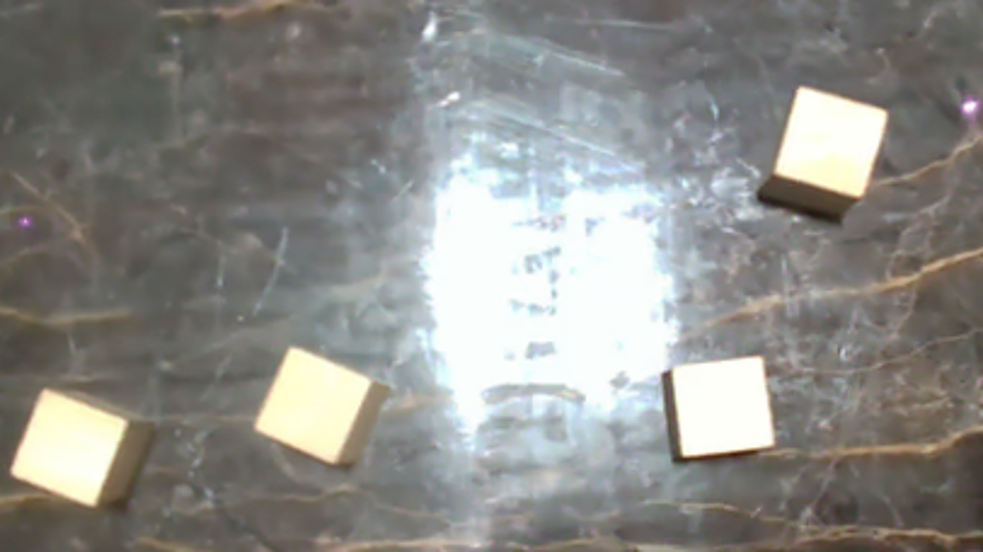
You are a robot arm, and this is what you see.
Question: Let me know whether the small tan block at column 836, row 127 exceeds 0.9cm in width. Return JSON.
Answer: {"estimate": true}

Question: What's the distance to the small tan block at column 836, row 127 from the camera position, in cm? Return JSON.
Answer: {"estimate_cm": 23.4}

